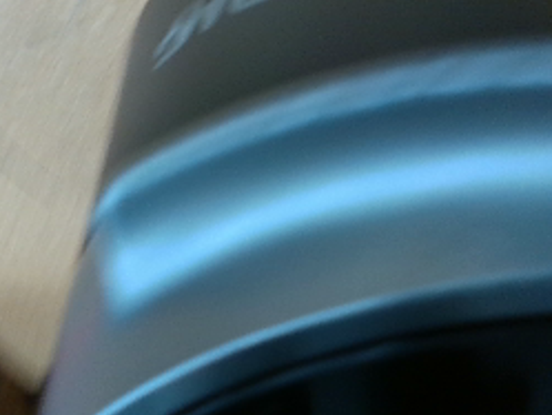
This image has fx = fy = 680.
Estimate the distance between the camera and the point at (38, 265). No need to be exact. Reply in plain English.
The picture puts the point at (38, 265) at a depth of 49 cm.
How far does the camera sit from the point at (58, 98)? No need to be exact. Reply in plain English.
From the viewpoint of this photo, the point at (58, 98) is 39 cm away.
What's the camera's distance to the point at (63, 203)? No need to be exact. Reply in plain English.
In camera coordinates, the point at (63, 203) has a depth of 45 cm.
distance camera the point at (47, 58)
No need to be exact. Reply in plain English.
From where the picture was taken, the point at (47, 58) is about 38 cm away.
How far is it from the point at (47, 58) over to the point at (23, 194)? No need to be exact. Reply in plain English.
The segment joining the point at (47, 58) and the point at (23, 194) has a length of 11 cm.
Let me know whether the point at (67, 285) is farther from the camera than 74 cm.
No
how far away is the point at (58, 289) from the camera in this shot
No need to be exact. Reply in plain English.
The distance from the camera to the point at (58, 289) is 51 cm.
